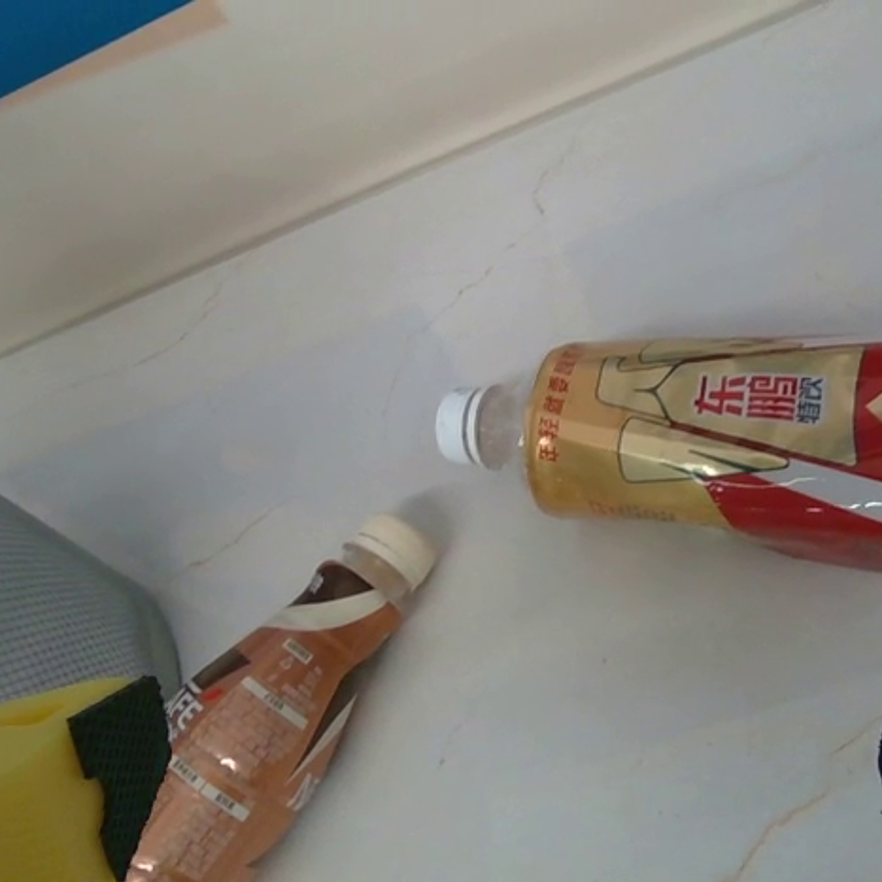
Q: For 'the gripper does not have the brown bottle at 274,737 on its ___ side' to be accurate in the camera view, which word goes in the blank, left or right?
A: right
Q: If you read the image row by row starting at the bottom edge, which of the brown bottle at 274,737 or the gold-and-red bottle at 765,444 comes up first?
A: the brown bottle
Q: To reach the gold-and-red bottle at 765,444 starting at the brown bottle at 274,737, which would be the wrong way to move in the image, right or left?
A: left
Q: Compared with the spot now at the image centre, does the gold-and-red bottle at 765,444 slip out of the picture earlier or later when the camera turns left?
A: earlier
